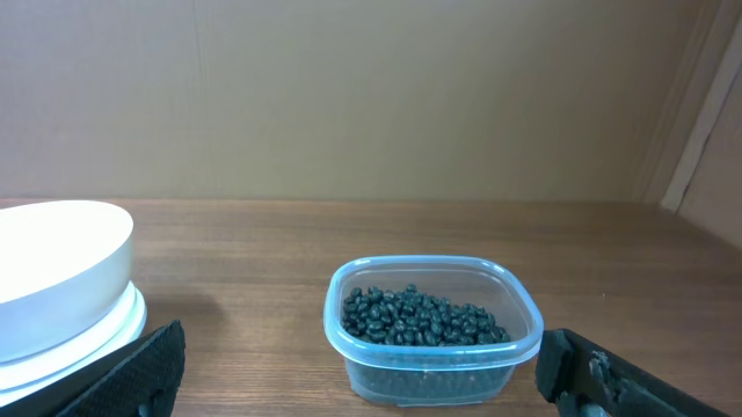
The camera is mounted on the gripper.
- the white bowl at (65,238) left/right of gripper: left
